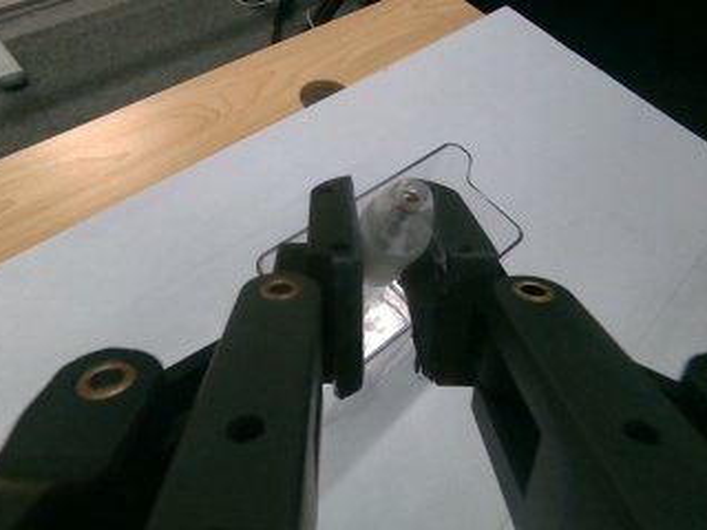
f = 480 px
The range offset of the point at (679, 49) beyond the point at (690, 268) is 0.431 m.
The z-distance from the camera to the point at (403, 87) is 0.419 m.
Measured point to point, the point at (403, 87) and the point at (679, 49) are 0.659 m apart.
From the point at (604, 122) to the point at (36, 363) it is 0.482 m.
